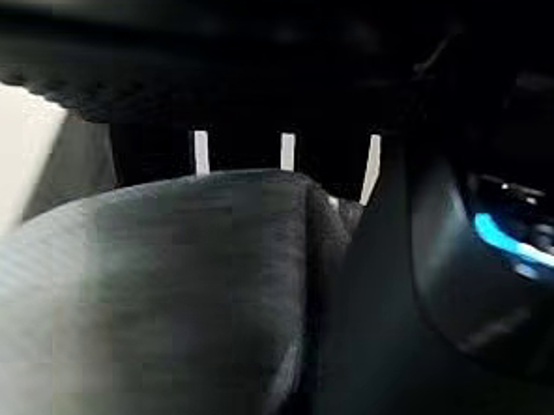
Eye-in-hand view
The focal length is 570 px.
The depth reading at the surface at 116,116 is 83 mm.
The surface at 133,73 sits 70 mm from the camera.
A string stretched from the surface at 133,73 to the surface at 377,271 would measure 37 mm.
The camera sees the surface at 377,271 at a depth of 65 mm.
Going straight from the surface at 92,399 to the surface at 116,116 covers 40 mm.
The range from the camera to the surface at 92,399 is 81 mm.
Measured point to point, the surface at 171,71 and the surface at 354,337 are 38 mm apart.
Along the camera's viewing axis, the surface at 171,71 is 68 mm out.
